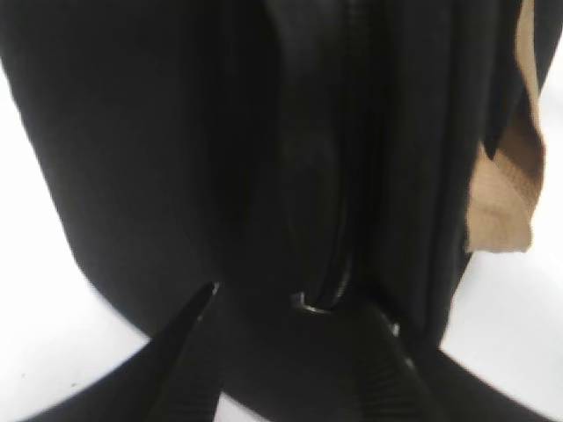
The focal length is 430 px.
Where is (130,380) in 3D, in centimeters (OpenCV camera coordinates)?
(-2.5, 3.0, 7.2)

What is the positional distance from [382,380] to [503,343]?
156mm

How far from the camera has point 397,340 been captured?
3.42 inches

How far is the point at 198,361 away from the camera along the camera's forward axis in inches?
3.38

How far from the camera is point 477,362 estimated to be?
208mm

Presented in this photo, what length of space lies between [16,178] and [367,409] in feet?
0.844

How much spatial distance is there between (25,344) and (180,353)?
17.3 centimetres

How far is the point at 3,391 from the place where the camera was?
196 millimetres

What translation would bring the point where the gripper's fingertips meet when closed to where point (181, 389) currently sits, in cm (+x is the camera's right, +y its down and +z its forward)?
(-1.9, -0.1, -4.7)

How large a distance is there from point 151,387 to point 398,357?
4.4 centimetres

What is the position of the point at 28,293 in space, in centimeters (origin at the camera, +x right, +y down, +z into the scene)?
(-13.3, 4.9, 22.7)

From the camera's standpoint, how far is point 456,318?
0.221 meters

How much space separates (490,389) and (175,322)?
0.060 meters

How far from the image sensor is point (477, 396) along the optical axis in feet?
0.228

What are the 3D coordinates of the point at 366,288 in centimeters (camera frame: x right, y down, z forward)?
(2.2, 2.4, 11.4)

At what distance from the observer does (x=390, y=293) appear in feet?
0.383

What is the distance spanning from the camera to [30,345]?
0.211 m

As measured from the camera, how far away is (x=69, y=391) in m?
0.200
